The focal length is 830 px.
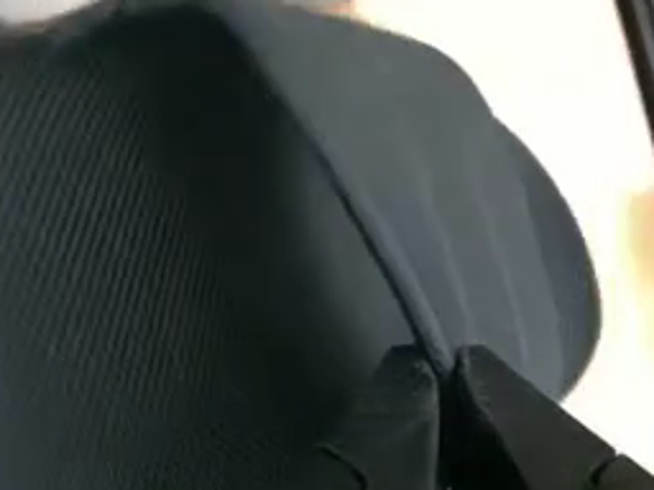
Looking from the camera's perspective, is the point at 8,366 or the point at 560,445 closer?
the point at 560,445

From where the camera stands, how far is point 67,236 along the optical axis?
136mm

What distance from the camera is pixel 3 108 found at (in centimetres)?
13.5

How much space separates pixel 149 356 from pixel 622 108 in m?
0.368

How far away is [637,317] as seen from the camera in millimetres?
419

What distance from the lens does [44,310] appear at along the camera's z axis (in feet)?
0.449

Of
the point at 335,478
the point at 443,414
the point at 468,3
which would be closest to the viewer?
the point at 335,478

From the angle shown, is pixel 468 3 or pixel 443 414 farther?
pixel 468 3

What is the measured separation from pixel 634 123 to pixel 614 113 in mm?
15

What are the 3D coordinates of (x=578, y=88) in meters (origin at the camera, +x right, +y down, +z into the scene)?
(0.132, -0.083, 0.429)

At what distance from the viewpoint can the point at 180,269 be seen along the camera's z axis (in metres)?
0.136

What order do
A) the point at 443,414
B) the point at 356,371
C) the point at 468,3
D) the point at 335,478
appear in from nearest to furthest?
the point at 335,478
the point at 443,414
the point at 356,371
the point at 468,3

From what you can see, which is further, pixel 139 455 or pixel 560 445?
pixel 139 455

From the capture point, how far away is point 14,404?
0.137 meters

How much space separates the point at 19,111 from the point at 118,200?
2.1 centimetres

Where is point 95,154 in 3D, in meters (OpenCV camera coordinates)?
(-0.038, -0.015, 0.136)

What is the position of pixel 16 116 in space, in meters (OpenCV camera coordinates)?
(-0.050, -0.021, 0.135)

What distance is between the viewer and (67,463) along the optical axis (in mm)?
138

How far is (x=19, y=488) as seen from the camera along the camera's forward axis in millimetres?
138

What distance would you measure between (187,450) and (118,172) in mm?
47

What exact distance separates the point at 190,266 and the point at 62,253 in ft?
0.069

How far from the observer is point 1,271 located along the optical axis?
13.6cm

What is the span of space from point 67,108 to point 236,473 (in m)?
0.065
